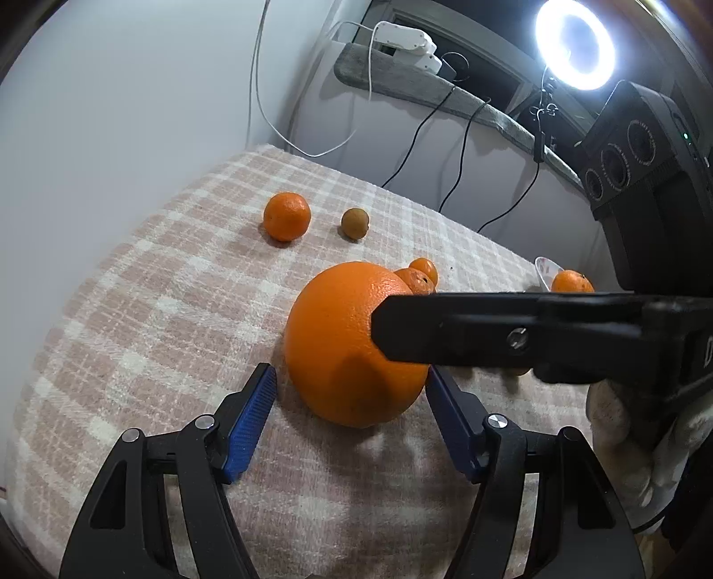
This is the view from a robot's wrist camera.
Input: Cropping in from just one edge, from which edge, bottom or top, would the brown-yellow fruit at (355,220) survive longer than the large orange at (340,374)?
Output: bottom
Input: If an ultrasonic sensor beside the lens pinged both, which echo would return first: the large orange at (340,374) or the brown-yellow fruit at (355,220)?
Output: the large orange
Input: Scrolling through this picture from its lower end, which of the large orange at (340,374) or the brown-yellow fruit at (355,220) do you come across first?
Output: the large orange
